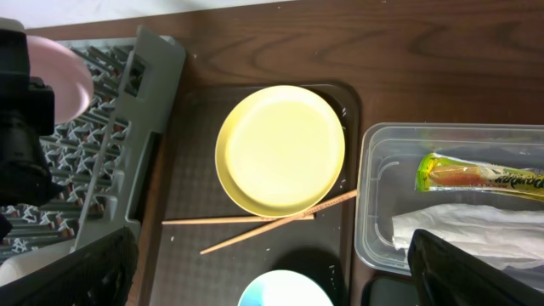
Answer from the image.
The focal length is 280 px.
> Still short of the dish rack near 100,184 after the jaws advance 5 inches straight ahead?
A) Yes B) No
A
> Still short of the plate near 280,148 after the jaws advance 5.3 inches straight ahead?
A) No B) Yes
B
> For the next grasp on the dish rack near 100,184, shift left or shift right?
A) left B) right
A
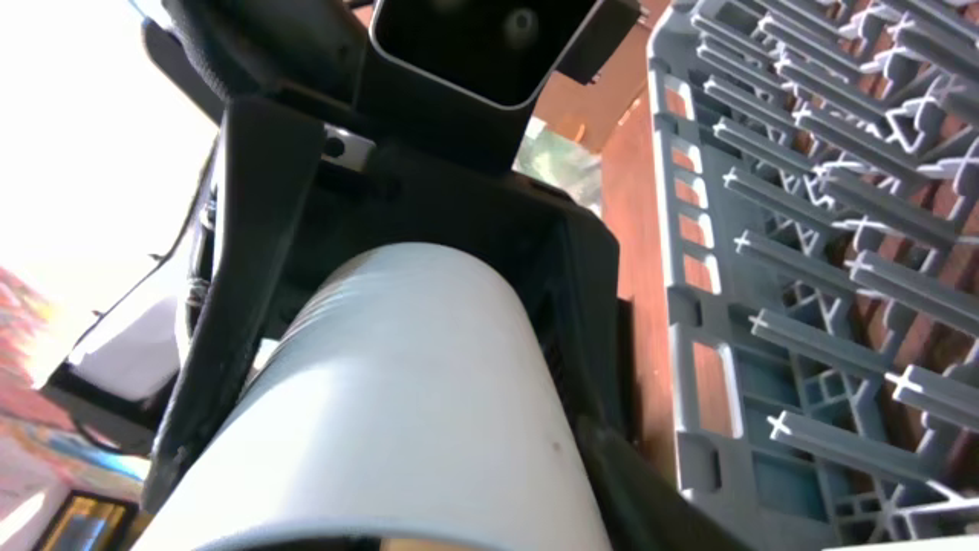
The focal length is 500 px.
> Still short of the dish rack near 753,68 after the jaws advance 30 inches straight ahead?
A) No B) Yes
A
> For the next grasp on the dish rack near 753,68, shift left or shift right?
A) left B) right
B
